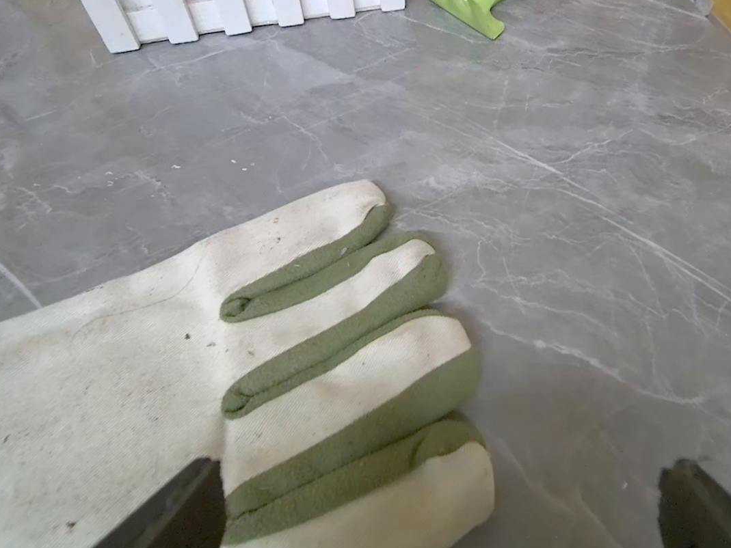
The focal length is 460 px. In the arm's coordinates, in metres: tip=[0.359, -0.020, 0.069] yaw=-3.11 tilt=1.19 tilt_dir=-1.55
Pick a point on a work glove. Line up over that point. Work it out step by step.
Work glove: at (272, 356)
Going straight down, the gripper lands at: (433, 536)
Offset right in the image ≈ -0.059 m
Offset up in the image ≈ 0.052 m
Image right, in the arm's axes = (cos(yaw), sin(yaw)) = (cos(-3.11), sin(-3.11)) = (-1.000, -0.032)
Image up, in the arm's axes = (-sin(yaw), cos(yaw)) = (0.032, -1.000)
Move = offset right * image right + offset up * image up = -0.059 * (-1.000, -0.032) + 0.052 * (0.032, -1.000) = (0.061, -0.050) m
Goal = tip + move = (0.359, -0.020) + (0.061, -0.050) = (0.420, -0.070) m
Length of the move = sqrt(0.061^2 + (-0.050)^2) = 0.079 m
Already lined up (within 0.02 m)? 0.079 >= 0.02, so no
